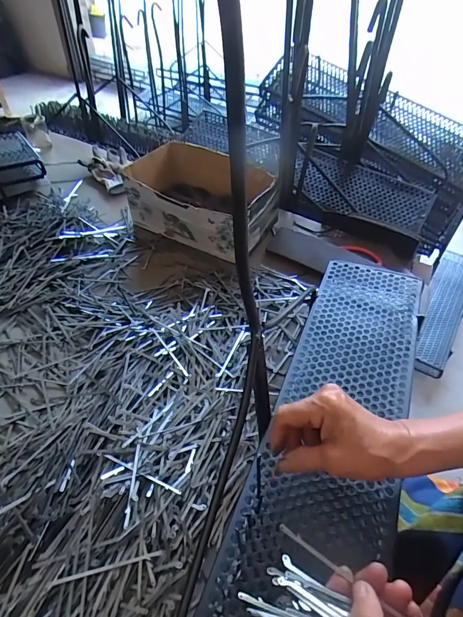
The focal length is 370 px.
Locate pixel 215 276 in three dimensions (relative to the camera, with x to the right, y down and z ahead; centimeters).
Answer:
(-3.0, -6.0, 69.8)

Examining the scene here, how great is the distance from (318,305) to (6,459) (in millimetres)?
460

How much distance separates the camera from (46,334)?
60.0cm

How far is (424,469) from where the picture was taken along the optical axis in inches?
12.22

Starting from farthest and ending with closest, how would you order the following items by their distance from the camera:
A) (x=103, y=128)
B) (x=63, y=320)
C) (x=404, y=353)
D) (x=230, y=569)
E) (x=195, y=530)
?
(x=103, y=128) > (x=63, y=320) > (x=404, y=353) > (x=195, y=530) > (x=230, y=569)

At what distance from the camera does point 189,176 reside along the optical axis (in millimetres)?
846

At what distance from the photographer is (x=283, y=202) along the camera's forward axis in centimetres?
86.4

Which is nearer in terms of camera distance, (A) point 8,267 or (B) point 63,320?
(B) point 63,320

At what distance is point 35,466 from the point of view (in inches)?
17.54

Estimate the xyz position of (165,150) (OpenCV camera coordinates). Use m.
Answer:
(-0.142, -0.339, 0.795)

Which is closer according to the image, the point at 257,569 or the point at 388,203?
the point at 257,569

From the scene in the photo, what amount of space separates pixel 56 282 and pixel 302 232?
0.487 meters

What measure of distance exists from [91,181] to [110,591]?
2.781 ft

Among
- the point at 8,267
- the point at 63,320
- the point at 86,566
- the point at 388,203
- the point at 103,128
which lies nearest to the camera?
the point at 86,566

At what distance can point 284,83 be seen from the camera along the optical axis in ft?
3.288

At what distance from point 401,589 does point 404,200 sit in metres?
0.764

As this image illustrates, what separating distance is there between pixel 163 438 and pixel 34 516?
0.148 metres

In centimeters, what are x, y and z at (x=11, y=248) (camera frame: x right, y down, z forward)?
(-42.4, -11.5, 71.5)

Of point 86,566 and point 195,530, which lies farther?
point 195,530

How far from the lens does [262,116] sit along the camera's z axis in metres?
1.121

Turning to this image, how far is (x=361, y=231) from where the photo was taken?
2.551ft

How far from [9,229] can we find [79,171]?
0.264 metres

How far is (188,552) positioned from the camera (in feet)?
1.276
